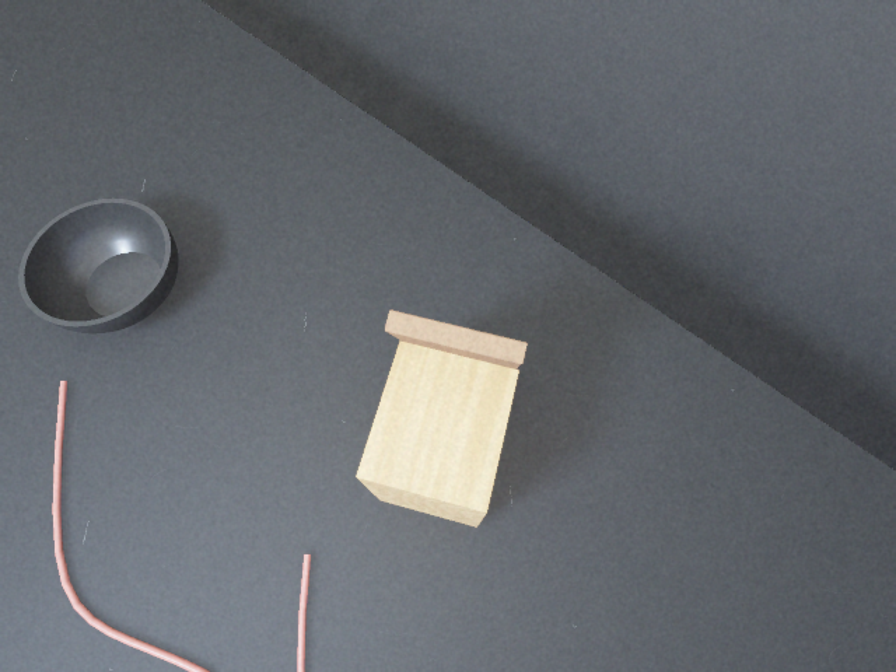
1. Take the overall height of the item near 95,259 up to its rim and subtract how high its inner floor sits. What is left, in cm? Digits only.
3.6
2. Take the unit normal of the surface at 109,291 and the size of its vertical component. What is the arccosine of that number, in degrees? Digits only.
0
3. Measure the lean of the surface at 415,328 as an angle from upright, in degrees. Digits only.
72
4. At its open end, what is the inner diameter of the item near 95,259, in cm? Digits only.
9.5
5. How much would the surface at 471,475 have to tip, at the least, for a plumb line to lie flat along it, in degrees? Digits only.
90
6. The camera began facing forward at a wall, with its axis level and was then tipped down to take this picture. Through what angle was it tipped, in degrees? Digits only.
67
